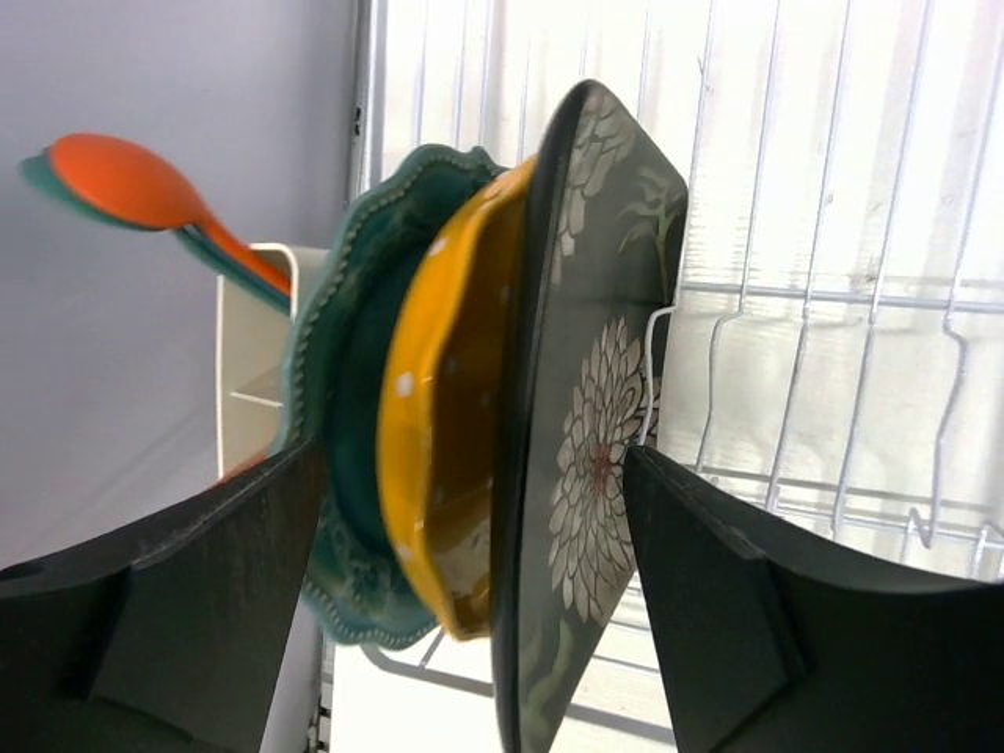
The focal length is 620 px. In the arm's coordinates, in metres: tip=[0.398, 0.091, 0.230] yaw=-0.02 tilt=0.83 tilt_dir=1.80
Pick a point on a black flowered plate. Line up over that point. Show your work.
Black flowered plate: at (604, 424)
Spot straight below the gripper: (586, 382)
Error right in the image ≈ 0.025 m
Error up in the image ≈ 0.000 m
Image right, in the arm's axes = (cos(yaw), sin(yaw)) = (cos(-0.02), sin(-0.02)) = (1.000, -0.020)
Image up, in the arm's axes = (-sin(yaw), cos(yaw)) = (0.020, 1.000)
Move = error right · image right + error up · image up = 0.025 · (1.000, -0.020) + 0.000 · (0.020, 1.000) = (0.025, -0.001) m
Goal = tip + move = (0.398, 0.091) + (0.025, -0.001) = (0.423, 0.090) m
Distance to move = √(0.025² + (-0.001)²) = 0.025 m
Lined up already (within 0.02 m)? 0.025 ≥ 0.02, so no
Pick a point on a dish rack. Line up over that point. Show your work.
Dish rack: at (816, 312)
Spot straight below the gripper: (586, 382)
Error right in the image ≈ 0.119 m
Error up in the image ≈ 0.039 m
Image right, in the arm's axes = (cos(yaw), sin(yaw)) = (cos(-0.02), sin(-0.02)) = (1.000, -0.020)
Image up, in the arm's axes = (-sin(yaw), cos(yaw)) = (0.020, 1.000)
Move = error right · image right + error up · image up = 0.119 · (1.000, -0.020) + 0.039 · (0.020, 1.000) = (0.120, 0.037) m
Goal = tip + move = (0.398, 0.091) + (0.120, 0.037) = (0.518, 0.128) m
Distance to move = √(0.120² + 0.037²) = 0.126 m
Lined up already (within 0.02 m)? 0.126 ≥ 0.02, so no
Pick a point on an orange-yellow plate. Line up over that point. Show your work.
Orange-yellow plate: at (440, 440)
Spot straight below the gripper: (586, 382)
Error right in the image ≈ -0.018 m
Error up in the image ≈ -0.001 m
Image right, in the arm's axes = (cos(yaw), sin(yaw)) = (cos(-0.02), sin(-0.02)) = (1.000, -0.020)
Image up, in the arm's axes = (-sin(yaw), cos(yaw)) = (0.020, 1.000)
Move = error right · image right + error up · image up = -0.018 · (1.000, -0.020) + (-0.001) · (0.020, 1.000) = (-0.018, -0.001) m
Goal = tip + move = (0.398, 0.091) + (-0.018, -0.001) = (0.380, 0.090) m
Distance to move = √((-0.018)² + (-0.001)²) = 0.018 m
Lined up already (within 0.02 m)? 0.018 < 0.02, so yes
